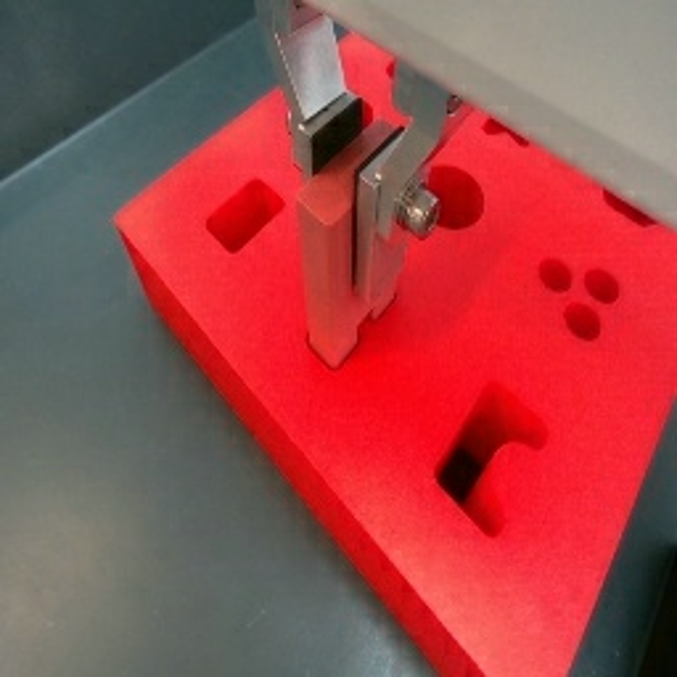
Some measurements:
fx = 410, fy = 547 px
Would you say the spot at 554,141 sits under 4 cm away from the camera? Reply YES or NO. NO
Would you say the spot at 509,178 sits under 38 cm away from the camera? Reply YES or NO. YES
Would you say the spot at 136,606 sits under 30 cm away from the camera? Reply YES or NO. YES
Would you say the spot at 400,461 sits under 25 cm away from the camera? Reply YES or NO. YES
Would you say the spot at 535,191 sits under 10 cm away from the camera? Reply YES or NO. NO
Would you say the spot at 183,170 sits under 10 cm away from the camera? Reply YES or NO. NO
